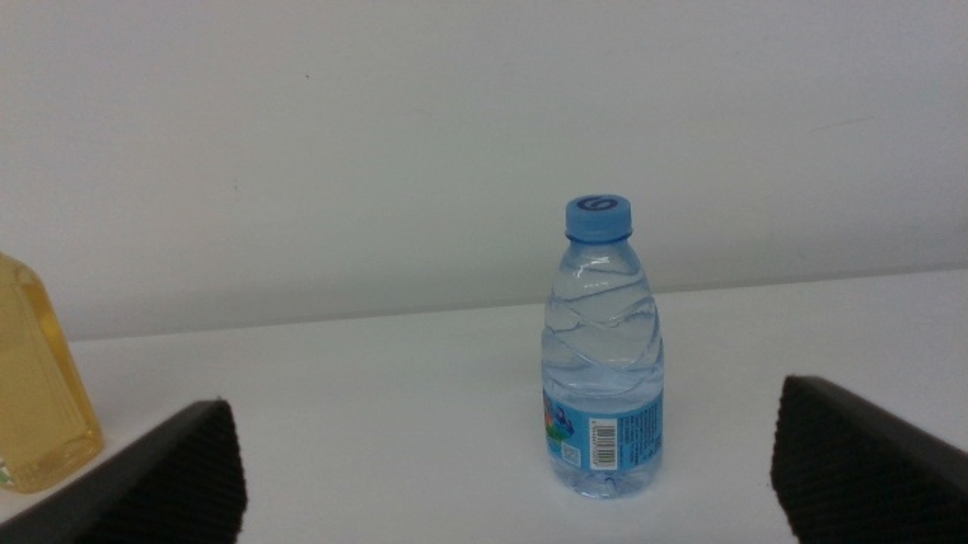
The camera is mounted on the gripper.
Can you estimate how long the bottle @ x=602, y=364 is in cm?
16.2 cm
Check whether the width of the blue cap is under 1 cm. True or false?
false
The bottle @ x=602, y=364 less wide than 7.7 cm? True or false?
true
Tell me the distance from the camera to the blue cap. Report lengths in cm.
31.3 cm
